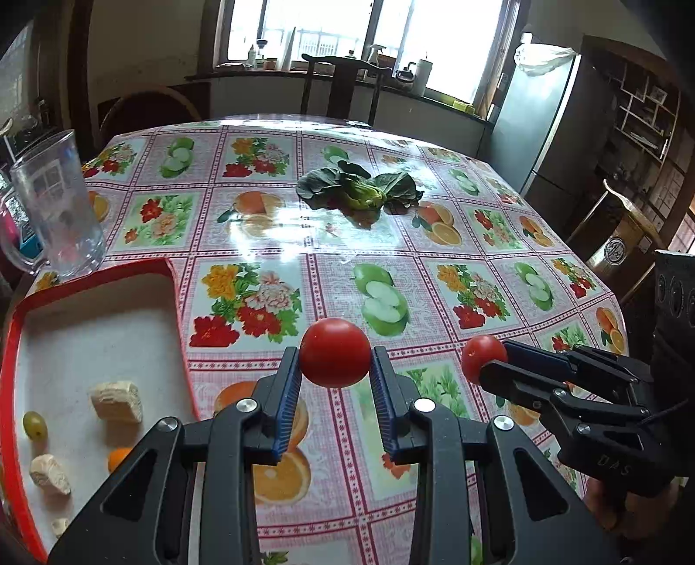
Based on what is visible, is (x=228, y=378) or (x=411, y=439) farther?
(x=228, y=378)

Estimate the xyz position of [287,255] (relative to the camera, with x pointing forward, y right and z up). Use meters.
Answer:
(0.265, -0.060, 0.028)

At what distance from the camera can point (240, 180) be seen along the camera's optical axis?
1.058 ft

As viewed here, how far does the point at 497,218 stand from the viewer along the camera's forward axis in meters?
0.420

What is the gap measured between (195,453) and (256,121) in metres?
0.478

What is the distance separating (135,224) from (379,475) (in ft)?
1.188

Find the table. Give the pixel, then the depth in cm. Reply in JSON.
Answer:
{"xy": [303, 247], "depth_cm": 27.8}

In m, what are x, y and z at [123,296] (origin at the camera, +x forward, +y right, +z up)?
(0.178, -0.199, -0.012)

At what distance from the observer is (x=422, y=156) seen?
475 millimetres

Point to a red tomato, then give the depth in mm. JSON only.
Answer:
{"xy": [334, 353], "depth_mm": 104}

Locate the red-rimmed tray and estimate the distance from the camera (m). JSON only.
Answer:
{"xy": [171, 278], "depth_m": 0.192}

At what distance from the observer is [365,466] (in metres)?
0.150

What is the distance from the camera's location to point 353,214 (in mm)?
337

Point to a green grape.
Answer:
[34,426]

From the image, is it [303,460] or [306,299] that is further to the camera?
[306,299]

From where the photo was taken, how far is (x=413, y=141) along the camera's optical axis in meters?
0.498

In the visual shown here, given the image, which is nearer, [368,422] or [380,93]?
[368,422]

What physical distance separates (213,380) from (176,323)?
0.058 m

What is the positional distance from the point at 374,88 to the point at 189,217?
1.349 meters

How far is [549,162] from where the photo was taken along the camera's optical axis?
1.023m

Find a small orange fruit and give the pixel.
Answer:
(117, 457)

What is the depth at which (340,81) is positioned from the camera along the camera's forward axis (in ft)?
3.596
